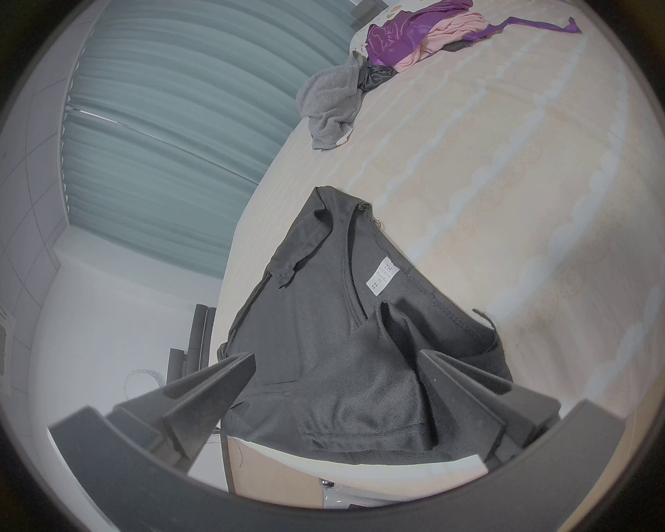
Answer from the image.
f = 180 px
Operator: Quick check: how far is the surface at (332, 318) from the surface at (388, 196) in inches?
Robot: 5.7 in
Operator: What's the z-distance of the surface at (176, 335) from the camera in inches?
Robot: 65.4 in
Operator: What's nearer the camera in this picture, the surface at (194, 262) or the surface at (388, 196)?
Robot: the surface at (388, 196)
